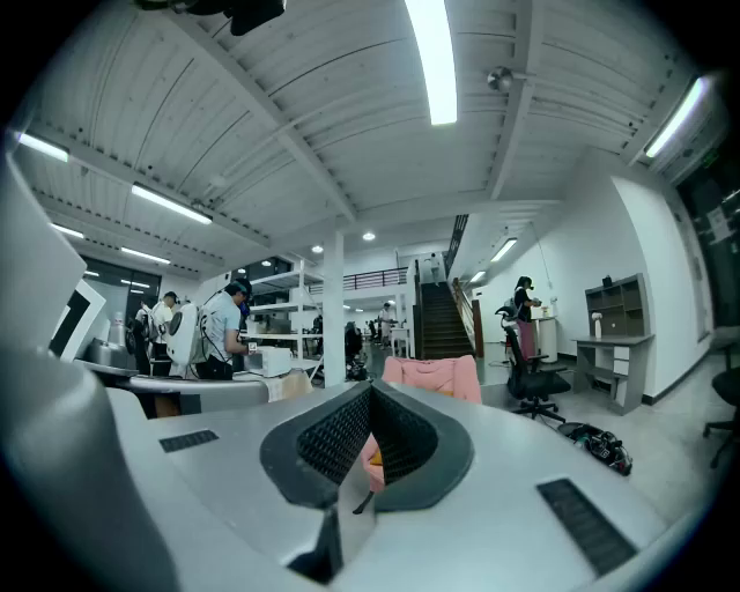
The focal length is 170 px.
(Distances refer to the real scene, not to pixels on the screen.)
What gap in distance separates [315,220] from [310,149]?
4.430 feet

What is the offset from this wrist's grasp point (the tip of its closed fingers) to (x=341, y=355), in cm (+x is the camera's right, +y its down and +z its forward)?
(-42.3, 81.7, 230.8)

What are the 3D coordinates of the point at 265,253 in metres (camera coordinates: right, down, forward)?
(-2.176, -0.844, 3.219)

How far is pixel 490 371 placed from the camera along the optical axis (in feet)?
7.678

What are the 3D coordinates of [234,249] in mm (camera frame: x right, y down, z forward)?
(-3066, -1022, 3255)

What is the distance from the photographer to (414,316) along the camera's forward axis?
381.9 cm

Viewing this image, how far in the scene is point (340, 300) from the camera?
100.62 inches

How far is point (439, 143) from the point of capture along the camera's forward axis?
1408 mm

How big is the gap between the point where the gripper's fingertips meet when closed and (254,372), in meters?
1.833

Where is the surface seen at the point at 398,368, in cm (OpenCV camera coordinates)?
(19.2, 52.9, 119.9)

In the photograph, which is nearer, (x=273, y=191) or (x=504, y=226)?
(x=273, y=191)

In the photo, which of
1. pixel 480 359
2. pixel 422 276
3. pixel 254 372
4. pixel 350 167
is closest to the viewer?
pixel 254 372

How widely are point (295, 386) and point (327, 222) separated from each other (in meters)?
2.387

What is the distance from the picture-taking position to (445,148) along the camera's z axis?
57.25 inches

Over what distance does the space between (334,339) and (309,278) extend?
36.98 inches

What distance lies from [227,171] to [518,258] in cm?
537.9

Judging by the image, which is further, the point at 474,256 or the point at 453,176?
the point at 474,256

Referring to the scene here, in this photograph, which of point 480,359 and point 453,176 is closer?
point 453,176

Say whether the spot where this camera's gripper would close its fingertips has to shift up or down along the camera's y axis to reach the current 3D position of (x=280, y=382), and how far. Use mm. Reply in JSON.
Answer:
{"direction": "down", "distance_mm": 701}

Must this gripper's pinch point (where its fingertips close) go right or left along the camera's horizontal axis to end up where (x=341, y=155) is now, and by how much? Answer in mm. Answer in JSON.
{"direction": "left", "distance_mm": 312}

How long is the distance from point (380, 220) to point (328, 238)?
2.789 ft

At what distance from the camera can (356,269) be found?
28.148ft

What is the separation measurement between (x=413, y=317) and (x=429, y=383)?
2.808 m

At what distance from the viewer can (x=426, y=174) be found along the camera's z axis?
184.3 cm

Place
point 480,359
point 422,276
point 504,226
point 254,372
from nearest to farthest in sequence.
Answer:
point 254,372, point 504,226, point 480,359, point 422,276

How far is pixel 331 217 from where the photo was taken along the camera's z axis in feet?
8.755

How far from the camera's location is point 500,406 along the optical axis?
5.457ft
